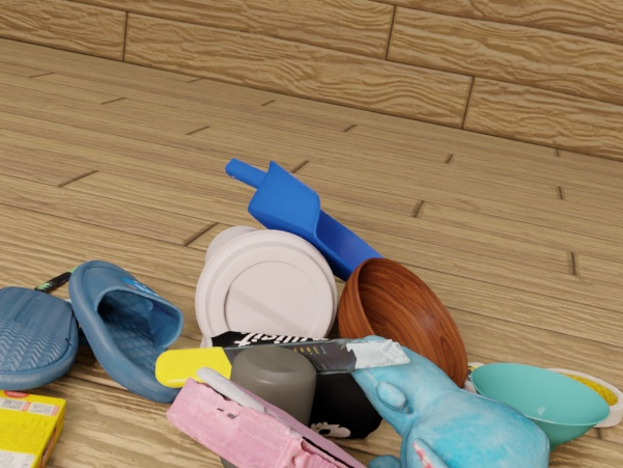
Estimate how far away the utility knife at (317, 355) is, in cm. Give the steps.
Opposite edges: (155, 369), (404, 350)
Real span across the line of sight ~ 18.2 cm
Apparent span = sqrt((404 - 155)**2 + (369 - 350)**2) = 250 px
Focal length ~ 950 px
Distance from the camera = focal length * real span / apparent span = 950 * 18.2 / 250 = 69.2 cm
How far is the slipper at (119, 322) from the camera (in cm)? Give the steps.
Opposite edges: (77, 266), (171, 402)
Real span across the line of sight ~ 14.6 cm
Apparent span = sqrt((171 - 77)**2 + (402 - 266)**2) = 165 px
Distance from the camera = focal length * real span / apparent span = 950 * 14.6 / 165 = 84.1 cm
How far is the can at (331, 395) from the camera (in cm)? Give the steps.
Opposite edges: (231, 332), (362, 439)
Real span across the line of sight ~ 13.8 cm
Apparent span = sqrt((362 - 231)**2 + (439 - 332)**2) = 169 px
Distance from the camera = focal length * real span / apparent span = 950 * 13.8 / 169 = 77.6 cm
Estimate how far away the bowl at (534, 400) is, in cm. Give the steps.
Opposite edges: (485, 364), (581, 436)
Real span across the line of sight ~ 10.6 cm
Apparent span = sqrt((581 - 485)**2 + (436 - 364)**2) = 120 px
Distance from the camera = focal length * real span / apparent span = 950 * 10.6 / 120 = 83.9 cm
